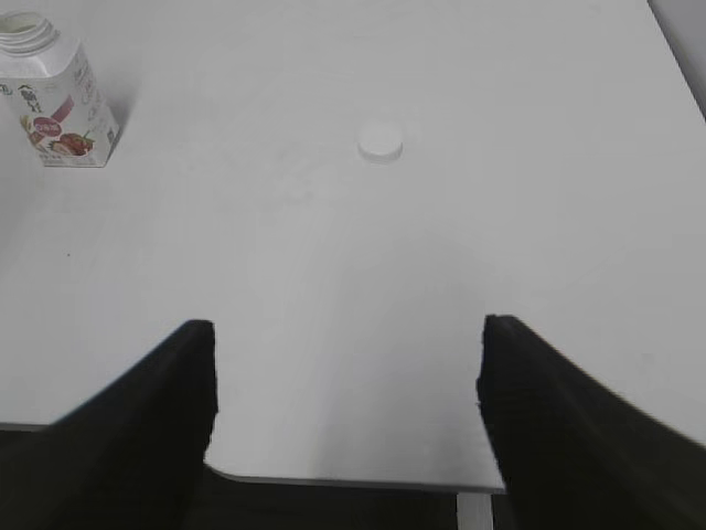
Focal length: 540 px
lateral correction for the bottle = Left.
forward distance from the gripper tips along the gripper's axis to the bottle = 13 in.
